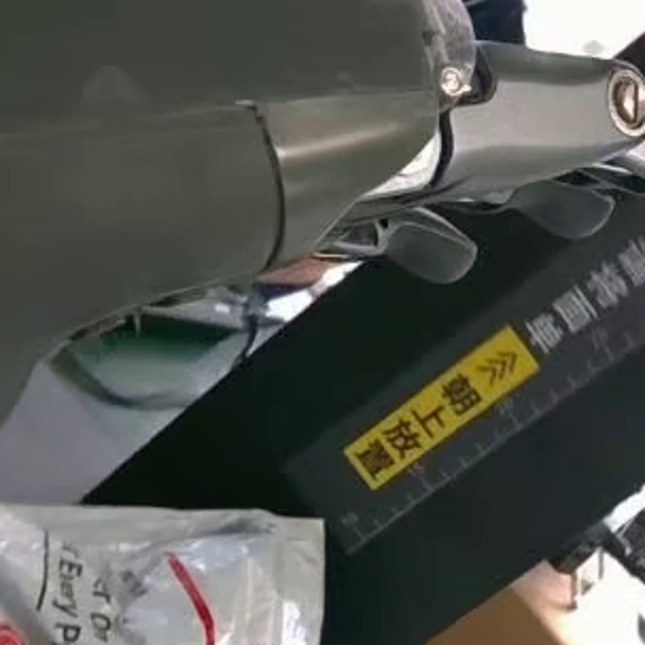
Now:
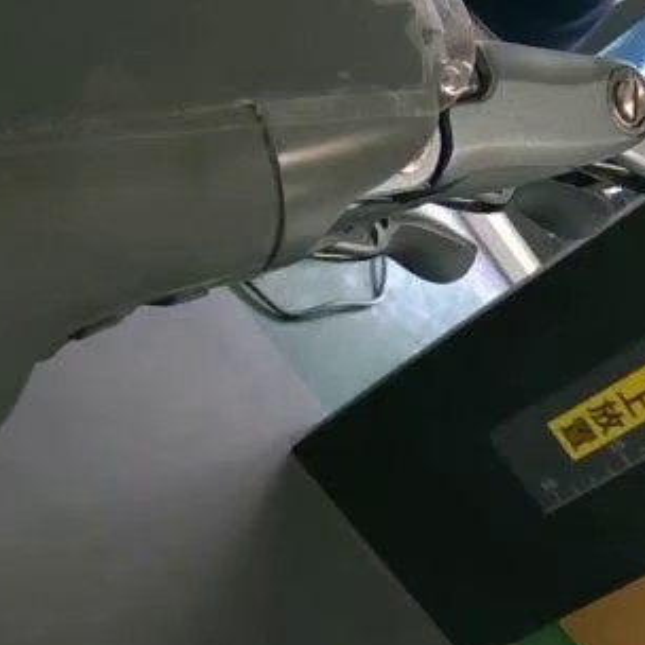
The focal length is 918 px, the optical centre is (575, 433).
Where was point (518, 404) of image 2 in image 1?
[311, 429]
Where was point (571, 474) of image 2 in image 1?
[371, 505]
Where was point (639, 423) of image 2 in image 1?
[437, 442]
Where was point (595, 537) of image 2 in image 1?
[402, 577]
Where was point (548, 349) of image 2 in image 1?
[340, 368]
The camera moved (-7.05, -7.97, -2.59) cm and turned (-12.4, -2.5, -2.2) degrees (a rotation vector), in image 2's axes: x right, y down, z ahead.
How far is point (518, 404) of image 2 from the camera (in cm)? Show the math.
Match in image 1: (311, 429)
Lens distortion: small
Corrected for the turn = (311, 429) rotated by (12.4, 2.5, 2.2) degrees = (352, 219)
Disparity in y = 219 − 404 = -185 px
Pixels from centre = 219 − 433 = -214 px
Depth = (focal length × move down − pixels from centre × move ahead) ÷ disparity = (918 × (-7.97) − (-214) × (-2.59)) ÷ (-185) = (-7316.46 − 554.26) ÷ (-185) = -7870.72 ÷ (-185) = 42.5 cm
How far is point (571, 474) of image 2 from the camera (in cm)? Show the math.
Match in image 1: (371, 505)
Lens distortion: small
Corrected for the turn = (371, 505) rotated by (12.4, 2.5, 2.2) degrees = (413, 298)
Disparity in y = 298 − 474 = -176 px
Pixels from centre = 298 − 433 = -135 px
Depth = (focal length × move down − pixels from centre × move ahead) ÷ disparity = (918 × (-7.97) − (-135) × (-2.59)) ÷ (-176) = (-7316.46 − 349.65) ÷ (-176) = -7666.11 ÷ (-176) = 43.6 cm
